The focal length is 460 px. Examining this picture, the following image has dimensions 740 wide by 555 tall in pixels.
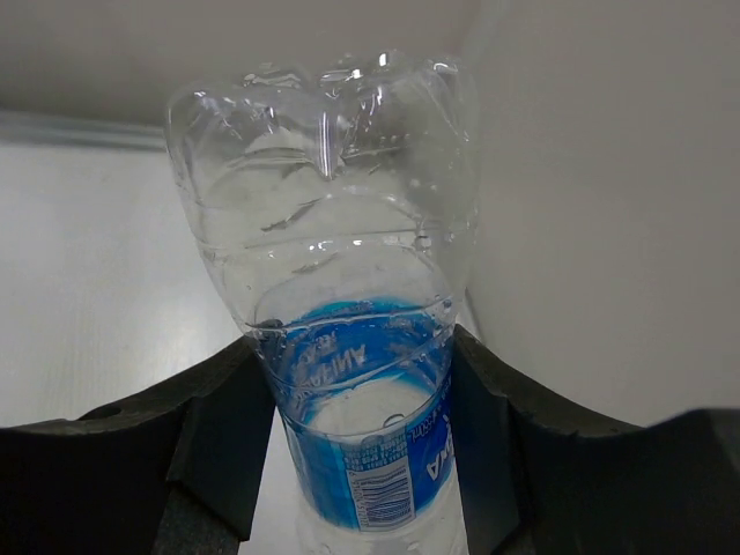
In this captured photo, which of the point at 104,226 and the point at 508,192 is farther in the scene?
the point at 508,192

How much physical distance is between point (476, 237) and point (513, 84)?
22.4 centimetres

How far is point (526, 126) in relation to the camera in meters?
0.601

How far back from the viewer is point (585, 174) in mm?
513

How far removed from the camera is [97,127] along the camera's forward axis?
647mm

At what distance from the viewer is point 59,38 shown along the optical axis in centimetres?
56.7

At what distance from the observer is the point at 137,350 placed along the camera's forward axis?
0.503 m

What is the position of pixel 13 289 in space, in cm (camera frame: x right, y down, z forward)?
(-40.1, 1.7, 49.0)

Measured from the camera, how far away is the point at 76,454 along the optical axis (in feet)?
0.160

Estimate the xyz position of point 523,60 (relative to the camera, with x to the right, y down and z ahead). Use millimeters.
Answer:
(193, -288, 608)

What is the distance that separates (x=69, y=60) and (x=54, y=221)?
22.3 centimetres

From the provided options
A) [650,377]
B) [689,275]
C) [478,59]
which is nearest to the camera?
[689,275]

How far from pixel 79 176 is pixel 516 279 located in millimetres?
597

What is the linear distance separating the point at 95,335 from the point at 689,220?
0.612 meters

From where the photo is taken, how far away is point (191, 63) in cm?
63.2

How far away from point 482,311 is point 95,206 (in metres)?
0.553

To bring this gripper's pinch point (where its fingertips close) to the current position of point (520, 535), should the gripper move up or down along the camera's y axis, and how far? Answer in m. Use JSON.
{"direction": "down", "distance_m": 0.023}

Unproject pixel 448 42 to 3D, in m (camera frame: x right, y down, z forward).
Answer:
(0.105, -0.359, 0.698)

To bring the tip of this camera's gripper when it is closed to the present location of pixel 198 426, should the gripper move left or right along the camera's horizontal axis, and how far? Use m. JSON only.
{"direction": "left", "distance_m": 0.026}

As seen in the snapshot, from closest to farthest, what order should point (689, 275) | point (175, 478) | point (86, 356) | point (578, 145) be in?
point (175, 478)
point (689, 275)
point (86, 356)
point (578, 145)

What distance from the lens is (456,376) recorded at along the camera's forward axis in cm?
12.1

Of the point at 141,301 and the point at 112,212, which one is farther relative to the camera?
the point at 112,212

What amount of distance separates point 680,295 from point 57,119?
798 mm

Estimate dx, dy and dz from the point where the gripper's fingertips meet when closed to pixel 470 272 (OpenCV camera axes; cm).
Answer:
(14.9, -2.2, 57.7)

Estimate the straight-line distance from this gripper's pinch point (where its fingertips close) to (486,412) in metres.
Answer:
0.067

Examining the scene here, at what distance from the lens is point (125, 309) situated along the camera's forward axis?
52.2 cm

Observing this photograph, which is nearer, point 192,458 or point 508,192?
point 192,458
